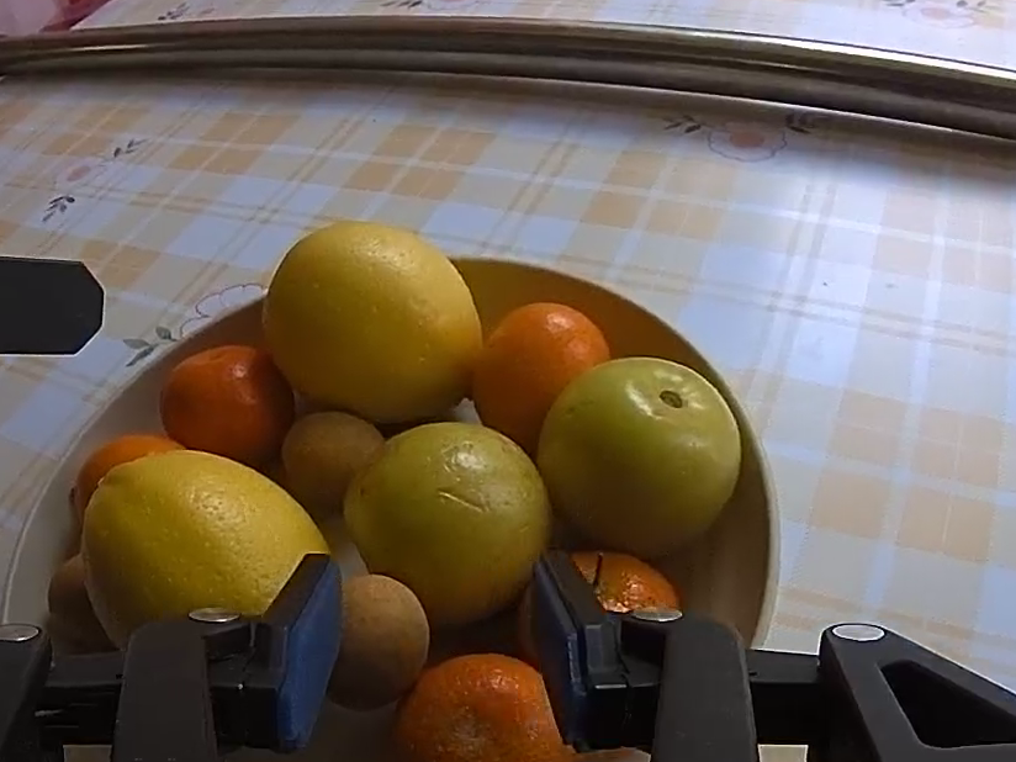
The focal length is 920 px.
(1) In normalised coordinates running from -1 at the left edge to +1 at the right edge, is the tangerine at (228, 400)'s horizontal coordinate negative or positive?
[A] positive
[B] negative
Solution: [B]
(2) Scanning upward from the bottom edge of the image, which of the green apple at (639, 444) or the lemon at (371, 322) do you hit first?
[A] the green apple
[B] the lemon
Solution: [A]
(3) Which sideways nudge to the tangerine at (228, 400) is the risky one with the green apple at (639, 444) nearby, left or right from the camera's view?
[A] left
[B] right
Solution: [B]
